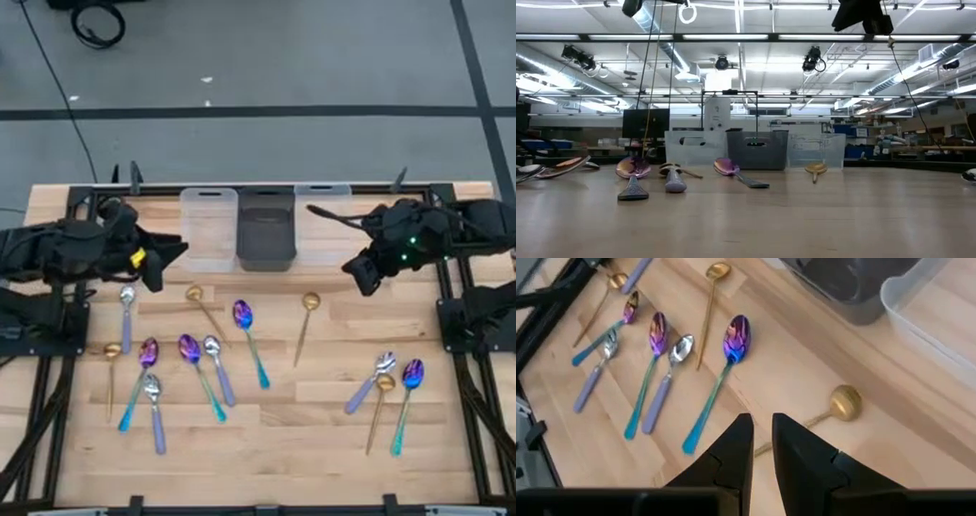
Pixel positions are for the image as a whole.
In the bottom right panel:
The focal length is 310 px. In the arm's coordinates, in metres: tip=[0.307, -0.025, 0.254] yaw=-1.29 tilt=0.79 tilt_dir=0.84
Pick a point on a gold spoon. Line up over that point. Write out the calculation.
Gold spoon: at (844, 402)
Spot straight below the gripper: (860, 449)
Offset right in the picture ≈ -0.010 m
Offset up in the picture ≈ 0.050 m
Picture right, in the arm's axes = (cos(yaw), sin(yaw)) = (cos(-1.29), sin(-1.29)) = (0.277, -0.961)
Picture up, in the arm's axes = (-sin(yaw), cos(yaw)) = (0.961, 0.277)
Move = offset right × picture right + offset up × picture up = -0.010 × (0.277, -0.961) + 0.050 × (0.961, 0.277) = (0.045, 0.023) m
Target = tip + move = (0.307, -0.025) + (0.045, 0.023) = (0.352, -0.002) m
Distance to move = √(0.045² + 0.023²) = 0.051 m
Lined up already (within 0.02 m)? 0.051 ≥ 0.02, so no
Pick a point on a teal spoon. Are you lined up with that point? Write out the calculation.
Teal spoon: at (718, 381)
Spot straight below the gripper: (860, 449)
Offset right in the picture ≈ -0.176 m
Offset up in the picture ≈ 0.094 m
Picture right, in the arm's axes = (cos(yaw), sin(yaw)) = (cos(-1.29), sin(-1.29)) = (0.277, -0.961)
Picture up, in the arm's axes = (-sin(yaw), cos(yaw)) = (0.961, 0.277)
Move = offset right × picture right + offset up × picture up = -0.176 × (0.277, -0.961) + 0.094 × (0.961, 0.277) = (0.042, 0.195) m
Target = tip + move = (0.307, -0.025) + (0.042, 0.195) = (0.349, 0.170) m
Distance to move = √(0.042² + 0.195²) = 0.199 m
Lined up (within 0.02 m)? 0.199 ≥ 0.02, so no
